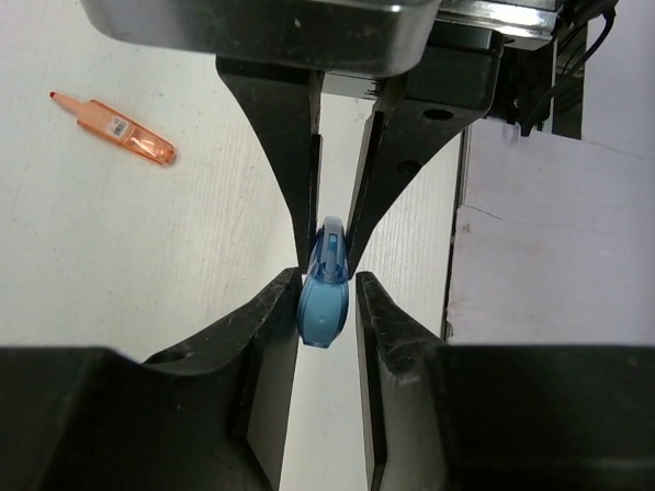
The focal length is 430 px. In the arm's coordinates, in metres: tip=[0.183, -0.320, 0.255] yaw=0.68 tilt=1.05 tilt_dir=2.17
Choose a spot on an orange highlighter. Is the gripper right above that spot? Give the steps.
Orange highlighter: pixel (115, 129)
Where the gripper would land: (327, 280)
Gap right in the image ~ -0.162 m
Gap up in the image ~ 0.137 m
Image right, in the arm's axes = (cos(yaw), sin(yaw)) = (cos(0.68), sin(0.68)) = (0.778, 0.629)
Image up, in the arm's axes = (-sin(yaw), cos(yaw)) = (-0.629, 0.778)
Move = gap right * image right + gap up * image up = -0.162 * (0.778, 0.629) + 0.137 * (-0.629, 0.778) = (-0.212, 0.005) m
New position = tip + move = (0.183, -0.320) + (-0.212, 0.005) = (-0.029, -0.315) m
Distance to move = sqrt((-0.212)**2 + 0.005**2) = 0.212 m
Lined up (within 0.02 m)? 0.212 >= 0.02, so no
